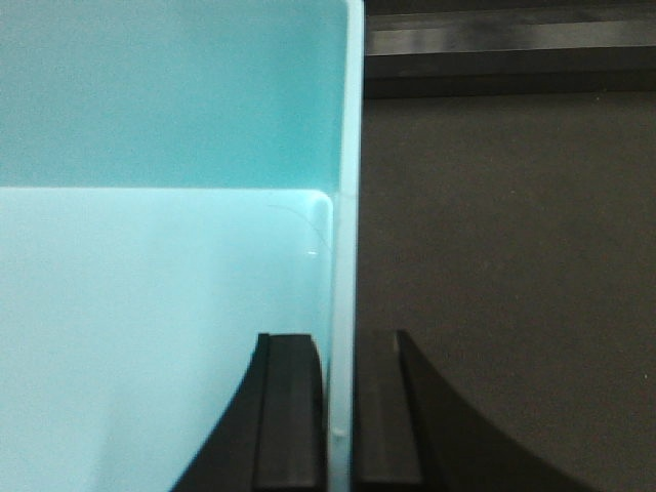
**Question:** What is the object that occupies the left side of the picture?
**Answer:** It is a light blue bin.

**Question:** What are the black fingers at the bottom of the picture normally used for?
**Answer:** Grasping and holding objects.

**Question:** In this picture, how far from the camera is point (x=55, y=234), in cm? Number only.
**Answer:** 22.0

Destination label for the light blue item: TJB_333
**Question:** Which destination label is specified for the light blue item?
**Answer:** The specified destination label is TJB_333.

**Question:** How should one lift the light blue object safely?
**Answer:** Hold the rim firmly and keep it level.

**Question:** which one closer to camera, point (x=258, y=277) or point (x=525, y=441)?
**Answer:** point (x=258, y=277)

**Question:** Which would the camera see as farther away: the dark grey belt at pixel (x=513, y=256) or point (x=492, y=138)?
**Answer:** point (x=492, y=138)

